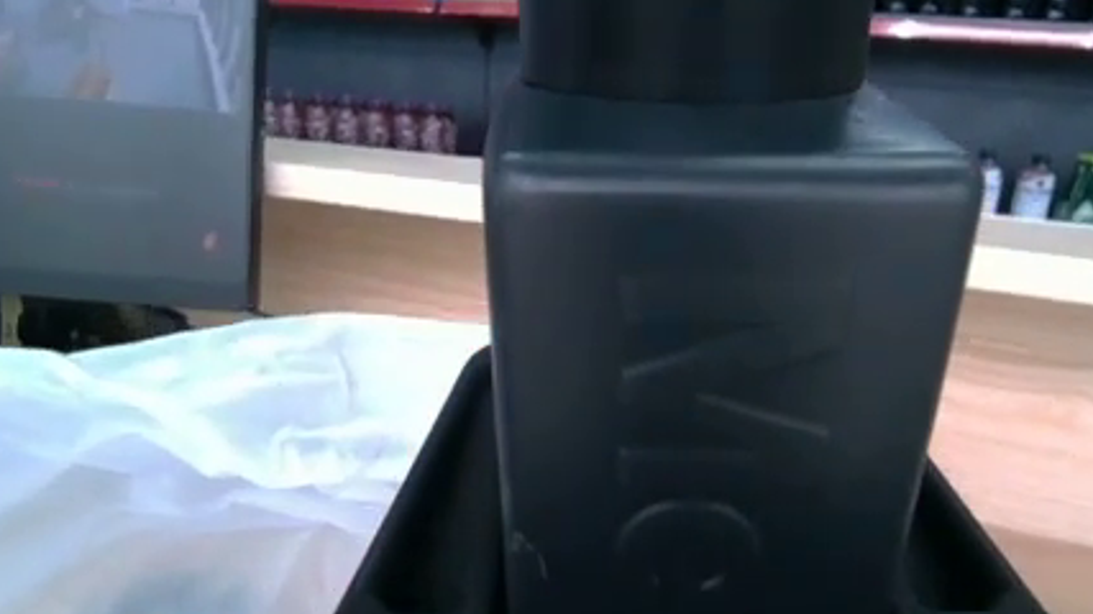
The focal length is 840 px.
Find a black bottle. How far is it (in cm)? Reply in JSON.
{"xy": [723, 321], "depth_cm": 5.9}
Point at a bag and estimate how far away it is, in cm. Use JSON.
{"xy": [75, 546], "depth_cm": 24.9}
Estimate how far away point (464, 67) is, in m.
1.77
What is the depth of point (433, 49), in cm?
177.6
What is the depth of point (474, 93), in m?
1.78
